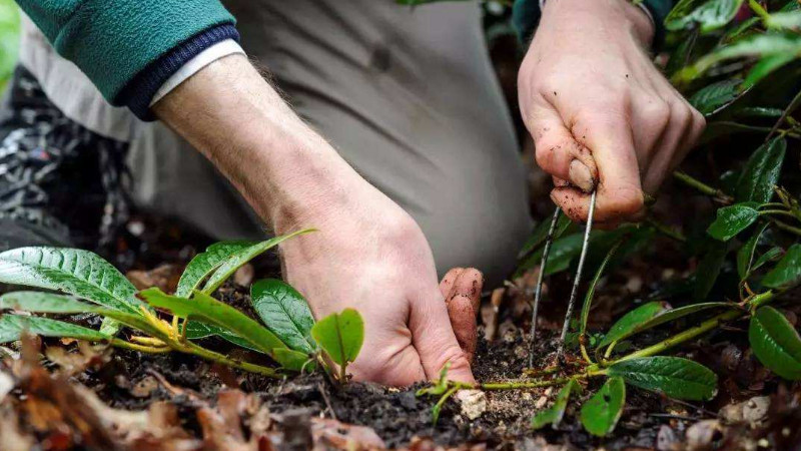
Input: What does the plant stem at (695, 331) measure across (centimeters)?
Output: 0.5 centimeters
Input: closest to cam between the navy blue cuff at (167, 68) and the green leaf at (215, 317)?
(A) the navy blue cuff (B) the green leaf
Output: (B) the green leaf
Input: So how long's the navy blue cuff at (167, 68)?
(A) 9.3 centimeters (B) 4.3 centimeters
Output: (A) 9.3 centimeters
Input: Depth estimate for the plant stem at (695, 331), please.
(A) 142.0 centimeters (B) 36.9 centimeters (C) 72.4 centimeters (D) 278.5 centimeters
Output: (C) 72.4 centimeters
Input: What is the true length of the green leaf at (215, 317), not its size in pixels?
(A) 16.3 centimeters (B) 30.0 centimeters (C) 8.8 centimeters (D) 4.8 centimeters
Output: (C) 8.8 centimeters
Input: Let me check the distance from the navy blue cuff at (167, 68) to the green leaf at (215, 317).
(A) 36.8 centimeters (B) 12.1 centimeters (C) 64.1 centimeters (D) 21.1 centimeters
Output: (D) 21.1 centimeters
